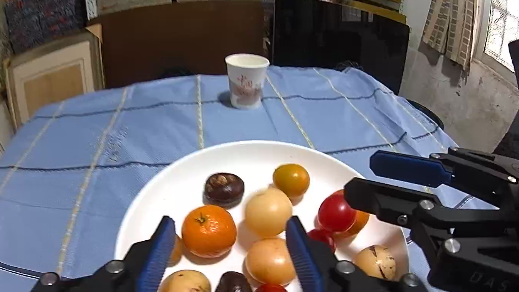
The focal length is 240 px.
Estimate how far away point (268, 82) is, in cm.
48.7
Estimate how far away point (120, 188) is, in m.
0.262
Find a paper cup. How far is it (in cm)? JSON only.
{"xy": [247, 71], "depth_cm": 35.2}
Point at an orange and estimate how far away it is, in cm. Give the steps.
Pixel: (208, 229)
Opposite edges: (181, 231), (236, 231)
Apparent span = 236 − 181 = 55 px
Physical span ≈ 4.4 cm
Distance from the camera = focal length × physical span / apparent span = 240 × 4.4 / 55 = 19.2 cm
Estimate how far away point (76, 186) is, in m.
0.260
